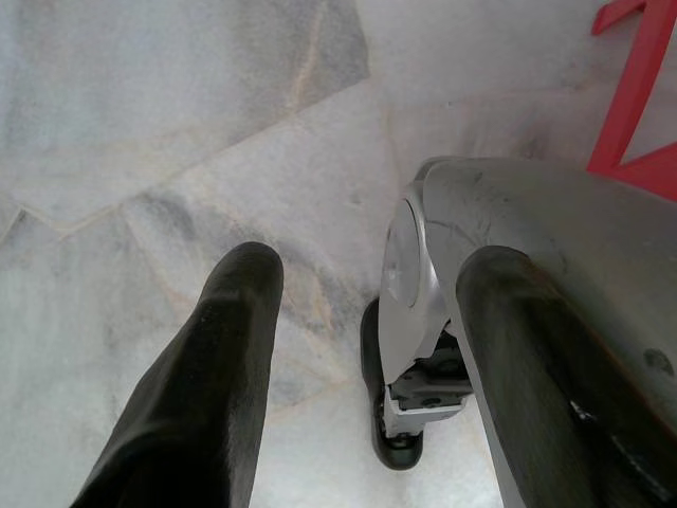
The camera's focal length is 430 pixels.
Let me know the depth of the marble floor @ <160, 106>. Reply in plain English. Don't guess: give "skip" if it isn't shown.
55.5cm, roughly.
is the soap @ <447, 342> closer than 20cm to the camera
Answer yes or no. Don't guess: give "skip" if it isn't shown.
skip
